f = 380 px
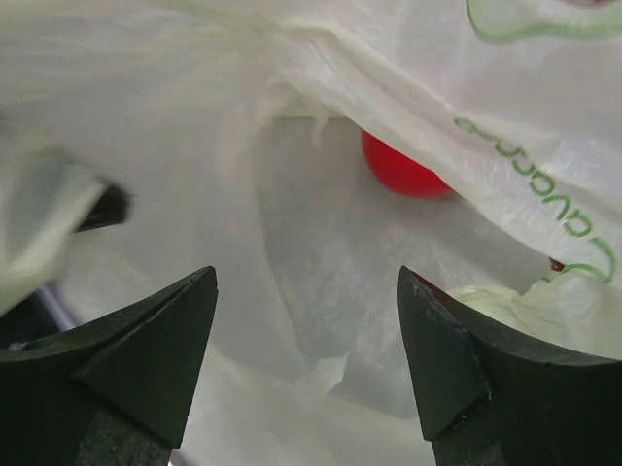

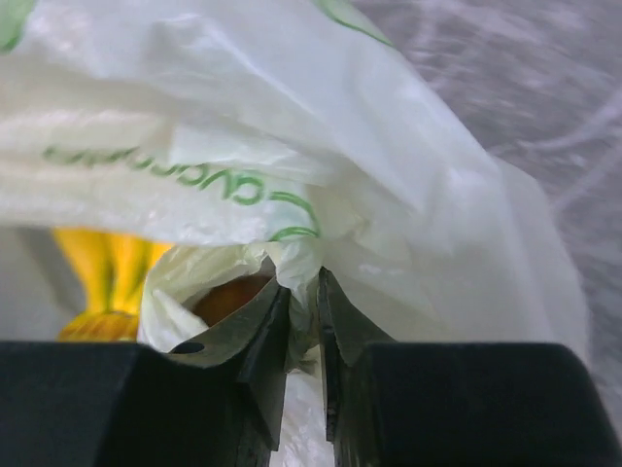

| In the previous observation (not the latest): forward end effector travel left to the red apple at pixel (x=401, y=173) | 0.095 metres |
